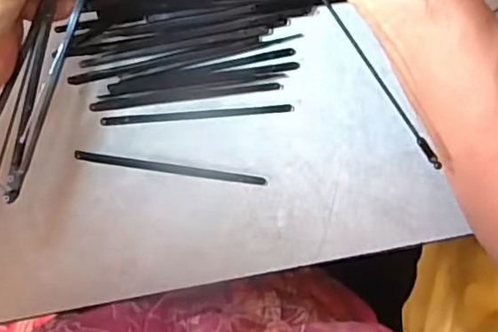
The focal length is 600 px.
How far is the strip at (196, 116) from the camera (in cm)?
31.9
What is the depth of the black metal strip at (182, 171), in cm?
31.6
